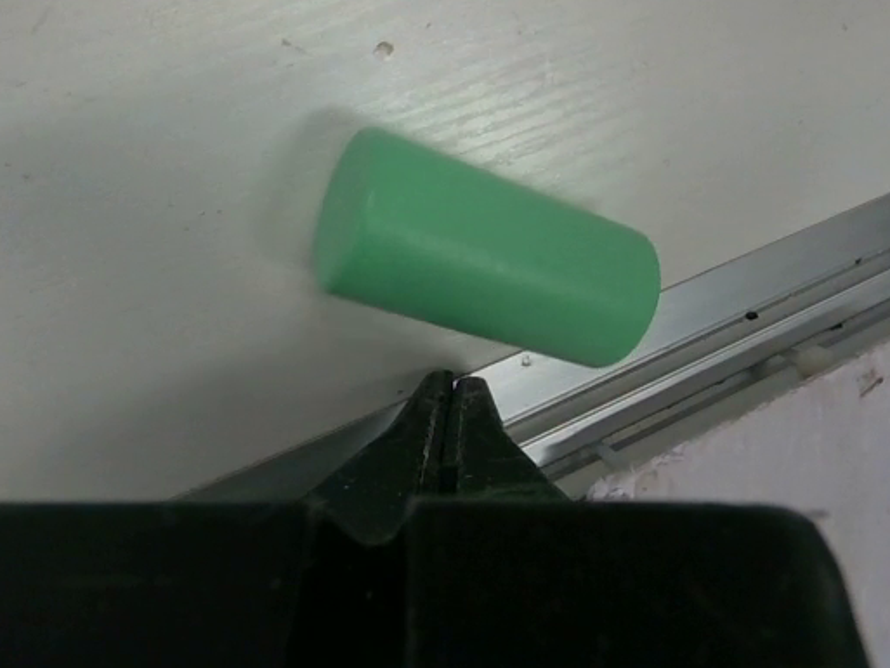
> How much length does the green cylinder have?
2.6 in or so.
> the depth at the green cylinder?
It's about 4.5 in away.
> Quick check: width of the green cylinder?
Probably around 1.1 in.
